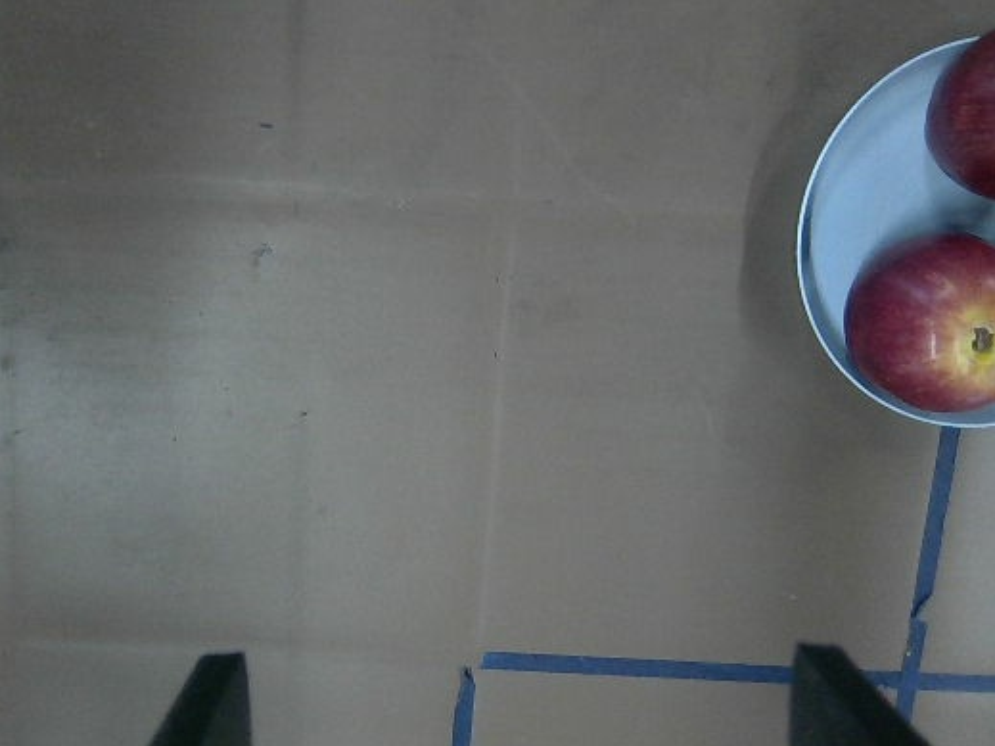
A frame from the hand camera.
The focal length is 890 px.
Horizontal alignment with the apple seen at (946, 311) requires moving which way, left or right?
right

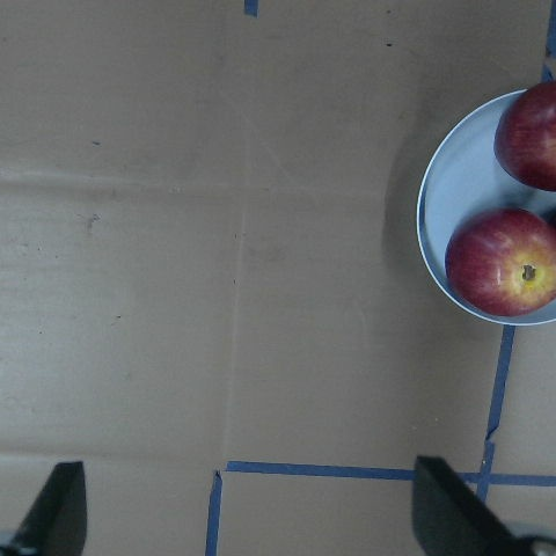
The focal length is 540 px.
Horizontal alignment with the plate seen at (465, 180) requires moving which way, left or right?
right

